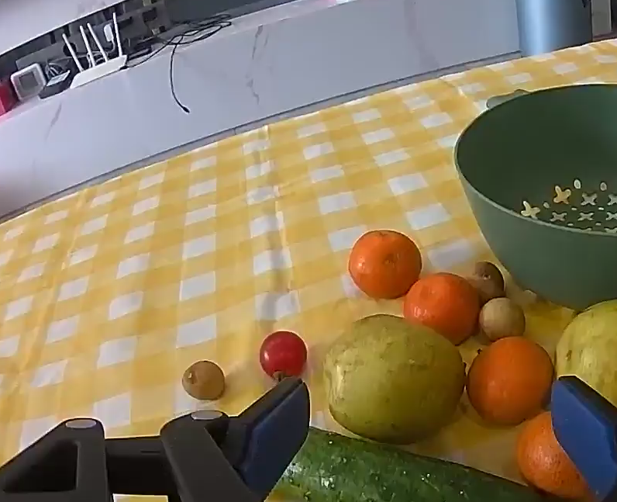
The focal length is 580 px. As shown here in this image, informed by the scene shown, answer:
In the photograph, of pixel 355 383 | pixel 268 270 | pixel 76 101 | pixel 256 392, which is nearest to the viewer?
pixel 355 383

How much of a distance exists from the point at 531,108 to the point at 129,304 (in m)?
0.344

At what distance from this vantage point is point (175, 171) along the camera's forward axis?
0.643 meters

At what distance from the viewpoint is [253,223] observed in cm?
50.0

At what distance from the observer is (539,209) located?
40.2cm

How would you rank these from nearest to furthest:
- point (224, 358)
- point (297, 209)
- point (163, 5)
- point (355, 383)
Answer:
1. point (355, 383)
2. point (224, 358)
3. point (297, 209)
4. point (163, 5)

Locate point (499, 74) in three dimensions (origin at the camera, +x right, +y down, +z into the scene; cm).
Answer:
(22.3, -21.4, 64.5)

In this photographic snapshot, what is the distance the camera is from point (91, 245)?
55.5 cm

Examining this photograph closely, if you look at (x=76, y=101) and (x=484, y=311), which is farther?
(x=76, y=101)

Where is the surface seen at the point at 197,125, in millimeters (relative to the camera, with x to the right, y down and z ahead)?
(-367, -397, 1815)

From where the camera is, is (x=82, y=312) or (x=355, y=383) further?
(x=82, y=312)

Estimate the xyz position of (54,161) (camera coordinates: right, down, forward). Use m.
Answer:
(-0.858, -0.288, 1.786)

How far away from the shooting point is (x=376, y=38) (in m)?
1.760

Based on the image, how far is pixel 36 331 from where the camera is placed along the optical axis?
0.460 m

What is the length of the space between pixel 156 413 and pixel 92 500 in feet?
0.950

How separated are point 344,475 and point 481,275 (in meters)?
0.154

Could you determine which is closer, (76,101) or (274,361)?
(274,361)

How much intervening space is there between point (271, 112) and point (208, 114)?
0.669ft

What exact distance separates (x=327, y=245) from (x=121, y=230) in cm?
23.6

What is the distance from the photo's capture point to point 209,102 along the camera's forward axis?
5.856 ft

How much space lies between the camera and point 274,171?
0.572 m

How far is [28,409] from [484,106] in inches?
20.20

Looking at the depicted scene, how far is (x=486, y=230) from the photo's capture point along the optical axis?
1.022 ft
